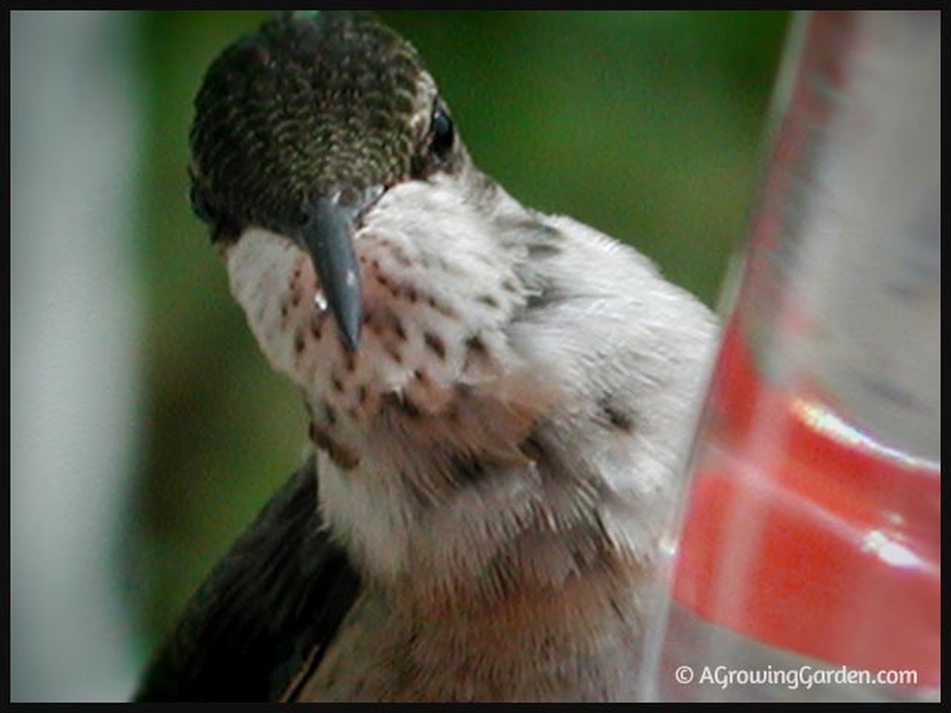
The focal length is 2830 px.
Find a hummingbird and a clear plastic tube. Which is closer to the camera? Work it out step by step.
Hummingbird: at (427, 398), depth ≈ 19.7 cm
Clear plastic tube: at (822, 397), depth ≈ 14.9 cm
Compare the depths: 14.9 < 19.7
Answer: clear plastic tube
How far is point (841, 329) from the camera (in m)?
0.147
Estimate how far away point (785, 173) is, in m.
0.150
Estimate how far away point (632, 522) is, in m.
0.199
